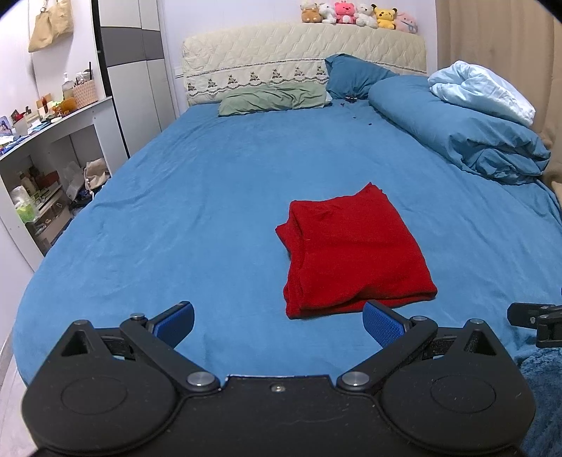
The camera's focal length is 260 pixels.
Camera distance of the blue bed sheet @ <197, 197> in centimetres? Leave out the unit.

63.9

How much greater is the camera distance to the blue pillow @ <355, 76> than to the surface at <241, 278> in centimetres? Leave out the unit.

96.2

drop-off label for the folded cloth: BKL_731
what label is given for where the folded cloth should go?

the folded cloth should go to BKL_731.

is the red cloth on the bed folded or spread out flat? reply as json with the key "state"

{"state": "folded"}

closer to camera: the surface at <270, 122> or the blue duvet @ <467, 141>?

blue duvet @ <467, 141>

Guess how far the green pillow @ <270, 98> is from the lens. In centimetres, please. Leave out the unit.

131.9

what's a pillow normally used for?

resting your head on

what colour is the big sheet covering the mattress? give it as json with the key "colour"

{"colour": "blue"}

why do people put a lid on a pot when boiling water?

it keeps the heat in so the water boils faster.

